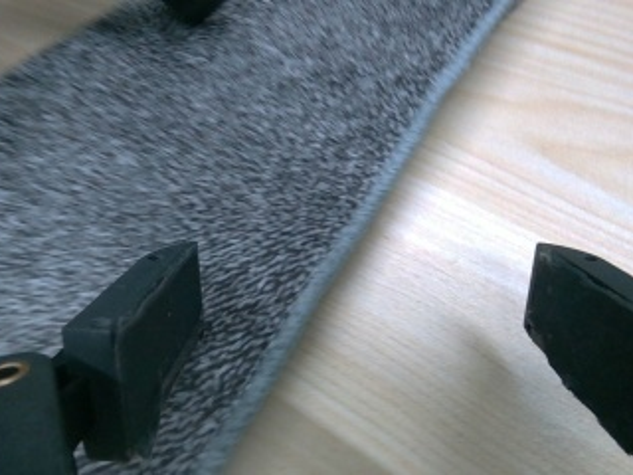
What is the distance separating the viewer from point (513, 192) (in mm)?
132

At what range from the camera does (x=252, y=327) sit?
9.4 cm

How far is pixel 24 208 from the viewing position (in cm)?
11.3

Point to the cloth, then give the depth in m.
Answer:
(153, 149), 0.125 m

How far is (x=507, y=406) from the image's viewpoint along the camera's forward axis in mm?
103

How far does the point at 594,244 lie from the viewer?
0.122 m

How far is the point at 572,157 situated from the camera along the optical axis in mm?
137

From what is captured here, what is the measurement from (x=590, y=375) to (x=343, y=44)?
0.125m

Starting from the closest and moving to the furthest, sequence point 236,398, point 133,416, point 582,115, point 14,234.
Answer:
1. point 133,416
2. point 236,398
3. point 14,234
4. point 582,115

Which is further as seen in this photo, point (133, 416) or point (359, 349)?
point (359, 349)

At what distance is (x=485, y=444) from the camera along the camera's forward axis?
9.9 cm

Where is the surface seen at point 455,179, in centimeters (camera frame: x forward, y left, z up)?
(13.5, -4.4, 1.8)

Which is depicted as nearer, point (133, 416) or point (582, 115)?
point (133, 416)

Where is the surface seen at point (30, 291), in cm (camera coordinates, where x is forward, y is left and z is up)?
(10.0, 6.6, -1.3)

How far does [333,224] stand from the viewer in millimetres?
107

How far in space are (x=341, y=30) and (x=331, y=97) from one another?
35mm

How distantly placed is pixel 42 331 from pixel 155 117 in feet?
0.227

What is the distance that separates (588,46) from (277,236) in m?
0.146
